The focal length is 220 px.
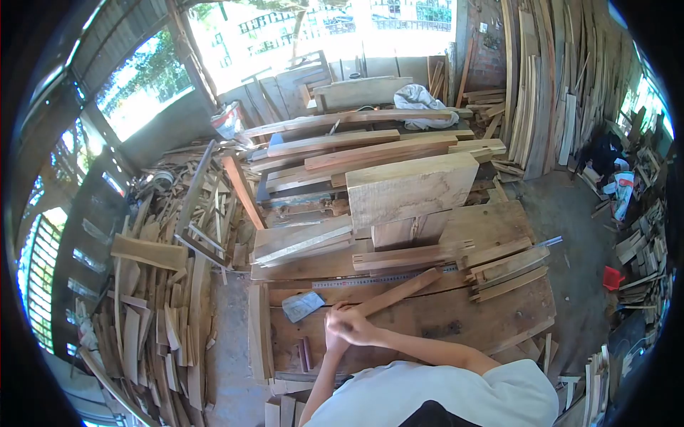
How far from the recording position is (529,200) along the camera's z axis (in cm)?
161.5

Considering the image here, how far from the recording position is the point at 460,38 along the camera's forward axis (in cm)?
159.6

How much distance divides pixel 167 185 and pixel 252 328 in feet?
9.628

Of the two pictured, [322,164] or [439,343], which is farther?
[322,164]

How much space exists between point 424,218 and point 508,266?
1.042 feet

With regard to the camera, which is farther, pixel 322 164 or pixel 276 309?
pixel 322 164

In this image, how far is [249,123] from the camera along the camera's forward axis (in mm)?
2312

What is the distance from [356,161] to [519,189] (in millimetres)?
1872

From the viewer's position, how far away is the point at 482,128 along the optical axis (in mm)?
2099

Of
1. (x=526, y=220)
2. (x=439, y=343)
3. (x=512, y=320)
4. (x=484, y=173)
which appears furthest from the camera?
(x=484, y=173)

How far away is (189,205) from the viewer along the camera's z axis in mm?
1107

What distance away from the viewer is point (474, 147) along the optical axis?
887mm

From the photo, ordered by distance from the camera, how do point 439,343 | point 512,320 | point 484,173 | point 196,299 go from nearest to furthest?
point 439,343
point 512,320
point 484,173
point 196,299

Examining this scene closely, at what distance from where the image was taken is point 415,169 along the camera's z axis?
37.2cm

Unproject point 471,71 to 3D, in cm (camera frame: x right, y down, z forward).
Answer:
(146.3, -166.6, 189.3)

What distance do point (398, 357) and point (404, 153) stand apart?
29.09 inches

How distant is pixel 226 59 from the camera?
446.8cm

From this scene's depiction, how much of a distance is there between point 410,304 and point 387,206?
0.317 metres

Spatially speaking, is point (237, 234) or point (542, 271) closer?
point (542, 271)

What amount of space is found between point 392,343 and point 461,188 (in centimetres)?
35.3

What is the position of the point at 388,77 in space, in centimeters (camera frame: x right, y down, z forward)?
(21.6, -71.9, 100.3)

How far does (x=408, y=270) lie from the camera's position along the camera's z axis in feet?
1.953

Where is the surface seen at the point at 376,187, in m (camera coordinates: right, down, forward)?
(0.049, -0.043, 0.377)
